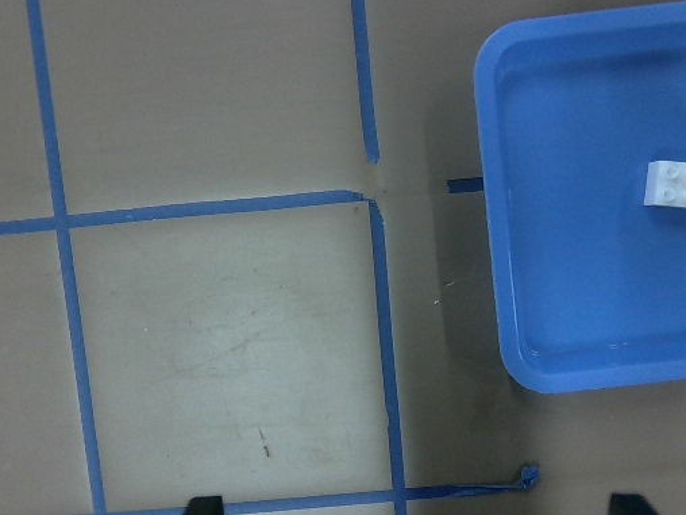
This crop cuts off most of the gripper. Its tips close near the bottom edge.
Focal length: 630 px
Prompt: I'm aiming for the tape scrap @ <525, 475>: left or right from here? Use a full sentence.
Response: To center on the tape scrap @ <525, 475>, the arm must translate right.

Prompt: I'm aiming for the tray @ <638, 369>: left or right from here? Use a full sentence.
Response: To center on the tray @ <638, 369>, the arm must translate right.

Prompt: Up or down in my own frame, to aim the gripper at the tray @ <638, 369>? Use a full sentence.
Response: For pointing at the tray @ <638, 369>, the required vertical shift in the gripper's frame is down.

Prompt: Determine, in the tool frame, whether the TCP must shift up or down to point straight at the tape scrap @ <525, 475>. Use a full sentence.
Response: For pointing at the tape scrap @ <525, 475>, the required vertical shift in gripper coordinates is down.

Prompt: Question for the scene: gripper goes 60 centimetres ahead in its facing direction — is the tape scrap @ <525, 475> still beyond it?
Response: no

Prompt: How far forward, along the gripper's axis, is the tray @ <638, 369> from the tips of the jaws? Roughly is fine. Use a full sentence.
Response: Moving straight along its axis, the tool tip reaches the level of the tray @ <638, 369> after 29 centimetres.

